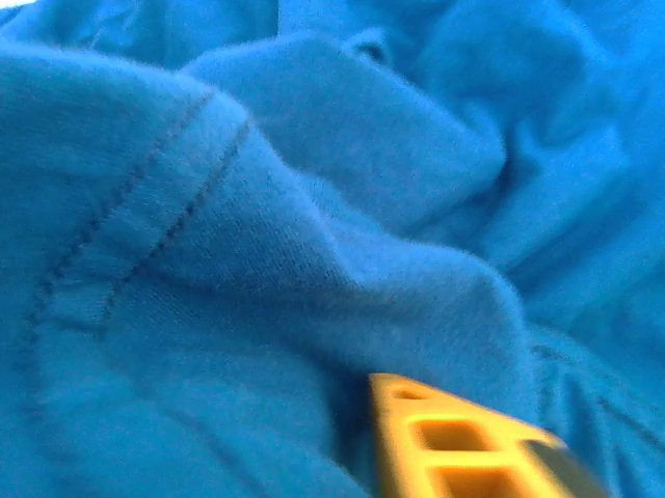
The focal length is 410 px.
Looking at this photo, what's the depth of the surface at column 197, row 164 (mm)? 69 millimetres or so.
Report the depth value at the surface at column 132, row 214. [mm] Its depth is about 69 millimetres.
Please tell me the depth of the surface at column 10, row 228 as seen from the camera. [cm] Looks like 6.4 centimetres.
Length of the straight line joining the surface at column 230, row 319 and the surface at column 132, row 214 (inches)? Looks like 1.0 inches.
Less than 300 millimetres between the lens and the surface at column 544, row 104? yes
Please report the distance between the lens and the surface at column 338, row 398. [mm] Roughly 83 millimetres.
